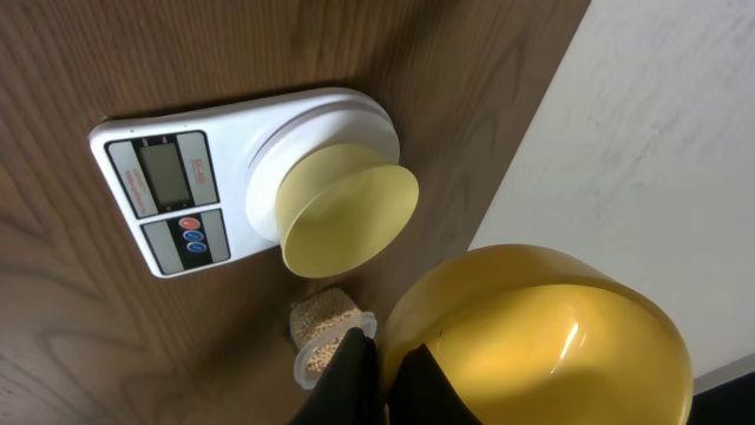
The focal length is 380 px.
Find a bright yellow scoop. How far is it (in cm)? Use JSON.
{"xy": [559, 352], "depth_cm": 10.5}
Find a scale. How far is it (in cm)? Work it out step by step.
Position in the image: (197, 165)
Edges: (123, 213), (403, 169)
Size in the image = √((403 - 123)² + (213 - 169)²) = 283 px
True size ≈ 19.5 cm
Depth = focal length · true size / size in the image = 380 · 19.5 / 283 = 26.2 cm
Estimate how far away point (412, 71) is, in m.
0.331
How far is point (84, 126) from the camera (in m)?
0.219
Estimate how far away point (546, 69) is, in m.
0.451
